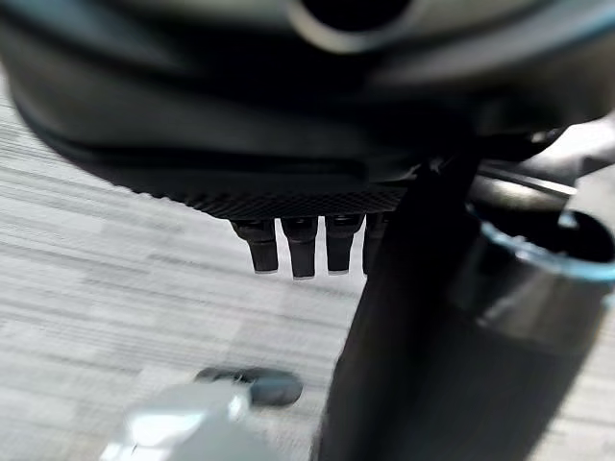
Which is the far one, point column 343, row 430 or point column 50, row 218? point column 50, row 218
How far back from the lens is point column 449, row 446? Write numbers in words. seven centimetres
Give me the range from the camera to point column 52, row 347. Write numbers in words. fifty-five centimetres
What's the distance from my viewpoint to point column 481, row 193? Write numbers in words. six centimetres
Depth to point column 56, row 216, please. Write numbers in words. fifty-seven centimetres
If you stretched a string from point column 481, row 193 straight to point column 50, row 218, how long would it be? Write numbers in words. seventy-six centimetres
